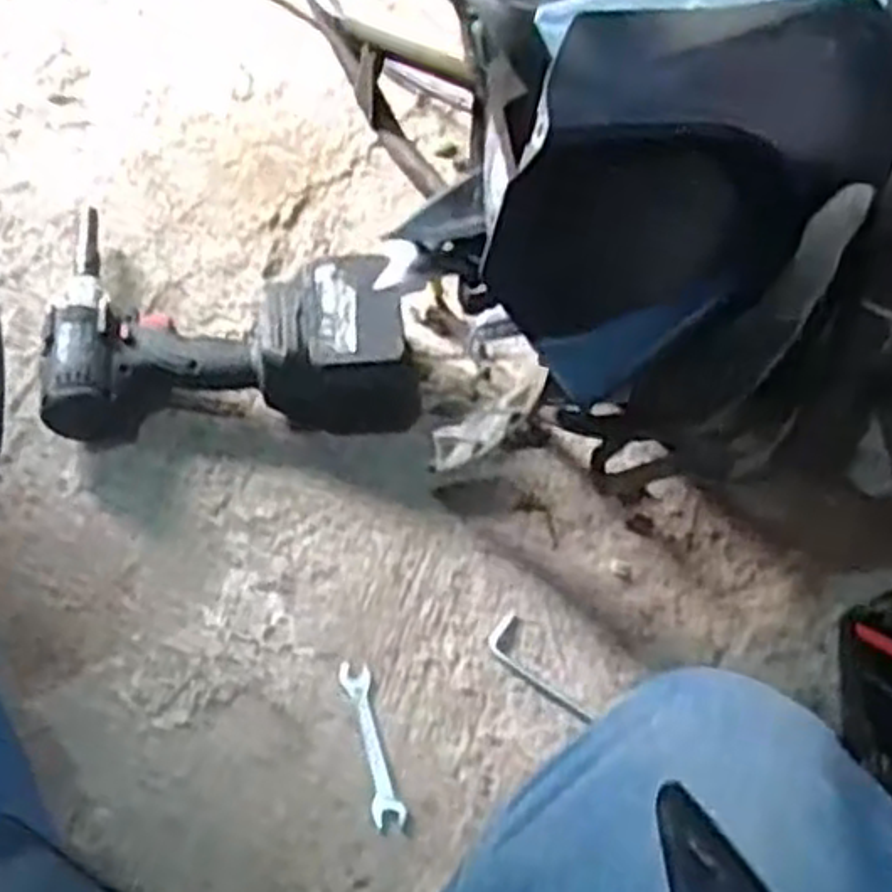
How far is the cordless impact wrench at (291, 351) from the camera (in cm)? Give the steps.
Opposite edges: (41, 331), (421, 396)
Physical size across the line of sight ≈ 28.8 cm
Size in pixels = √((421 - 41)² + (396 - 331)²) = 386 px
Focal length ≈ 1080 px
Distance from the camera = focal length · physical size / size in pixels = 1080 · 28.8 / 386 = 80.6 cm
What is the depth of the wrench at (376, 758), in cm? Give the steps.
Opposite edges: (349, 662), (392, 825)
Physical size across the line of sight ≈ 10.7 cm
Size in pixels = √((392 - 349)² + (825 - 662)²) = 169 px
Distance from the camera = focal length · physical size / size in pixels = 1080 · 10.7 / 169 = 68.4 cm
